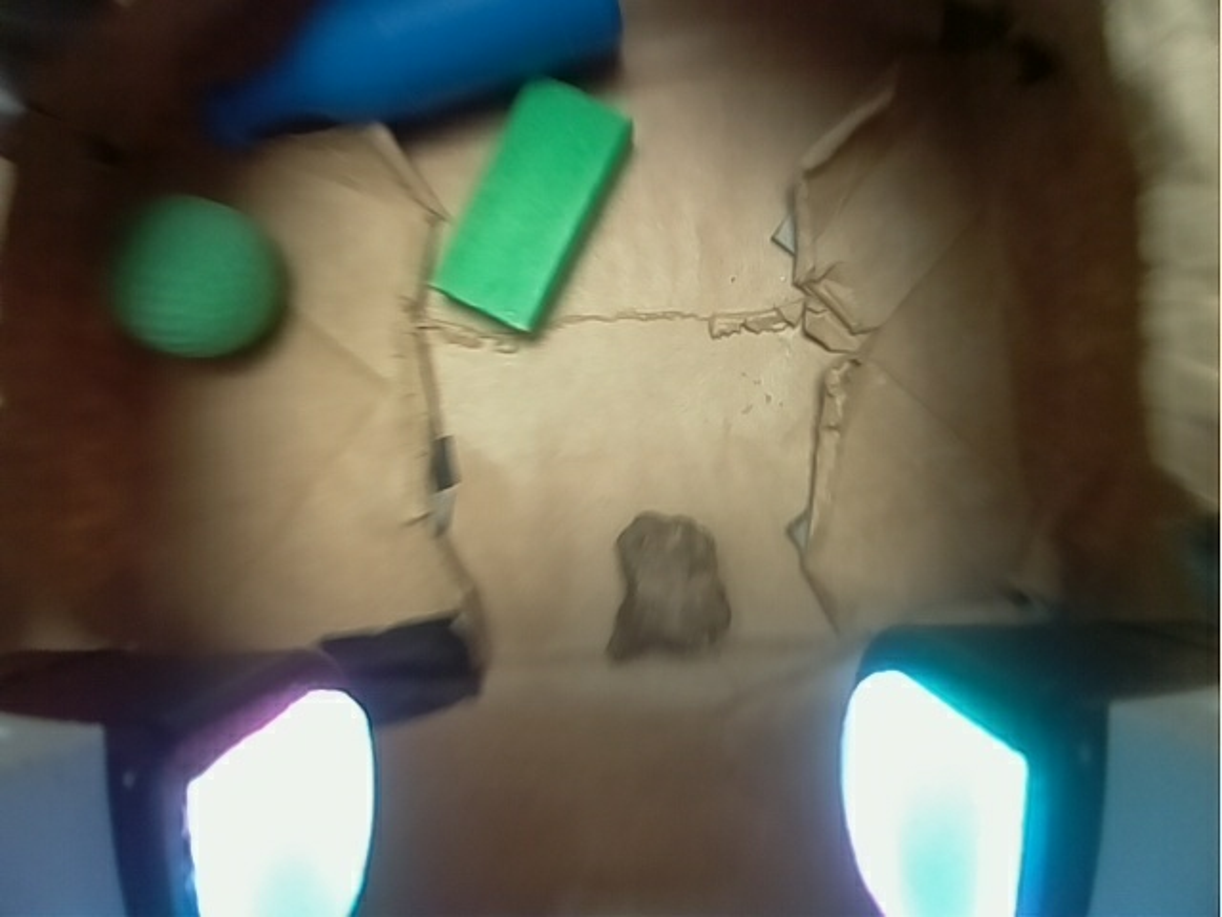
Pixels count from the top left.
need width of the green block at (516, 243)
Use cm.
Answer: 2.9 cm.
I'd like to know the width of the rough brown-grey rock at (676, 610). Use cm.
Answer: 2.3 cm.
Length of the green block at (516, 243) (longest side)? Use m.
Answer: 0.062 m.
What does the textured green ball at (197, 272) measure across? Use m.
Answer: 0.040 m.
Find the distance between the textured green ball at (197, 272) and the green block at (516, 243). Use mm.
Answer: 79 mm.
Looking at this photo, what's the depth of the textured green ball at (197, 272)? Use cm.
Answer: 14.9 cm.
